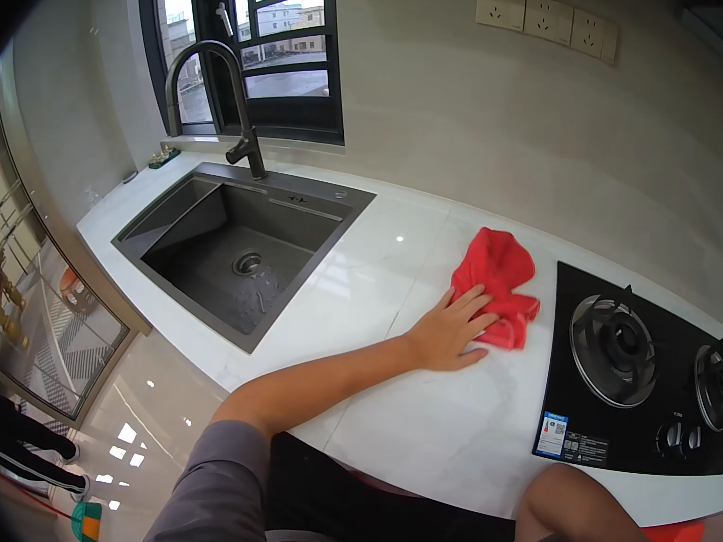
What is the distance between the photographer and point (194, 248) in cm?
94.3

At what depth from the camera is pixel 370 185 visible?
0.719m

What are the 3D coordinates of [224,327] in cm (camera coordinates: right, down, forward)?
(-24.4, 9.8, 46.3)

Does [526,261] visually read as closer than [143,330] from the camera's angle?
Yes

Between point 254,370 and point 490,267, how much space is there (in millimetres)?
419

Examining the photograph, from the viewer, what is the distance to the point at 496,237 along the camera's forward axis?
1.609 feet

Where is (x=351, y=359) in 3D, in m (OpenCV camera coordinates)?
(-0.013, 0.113, 0.359)

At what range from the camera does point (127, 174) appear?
3.349 feet

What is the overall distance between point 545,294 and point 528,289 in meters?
0.043

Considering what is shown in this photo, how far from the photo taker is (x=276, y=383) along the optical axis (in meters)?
0.318

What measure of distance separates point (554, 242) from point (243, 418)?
27.35 inches

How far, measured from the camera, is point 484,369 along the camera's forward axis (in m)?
0.382

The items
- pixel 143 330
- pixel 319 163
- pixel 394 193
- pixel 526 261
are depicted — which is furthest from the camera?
pixel 143 330

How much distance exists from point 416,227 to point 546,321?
326mm

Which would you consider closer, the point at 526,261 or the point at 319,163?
the point at 526,261

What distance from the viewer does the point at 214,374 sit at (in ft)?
1.331

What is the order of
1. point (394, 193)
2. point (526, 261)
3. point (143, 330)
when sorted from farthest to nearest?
point (143, 330) > point (394, 193) > point (526, 261)

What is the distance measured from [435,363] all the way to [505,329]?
119 millimetres

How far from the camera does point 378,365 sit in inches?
14.16

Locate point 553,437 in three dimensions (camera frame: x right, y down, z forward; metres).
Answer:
(0.269, 0.237, 0.292)

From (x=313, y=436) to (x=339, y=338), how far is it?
0.515 ft

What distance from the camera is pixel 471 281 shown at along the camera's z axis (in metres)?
0.448
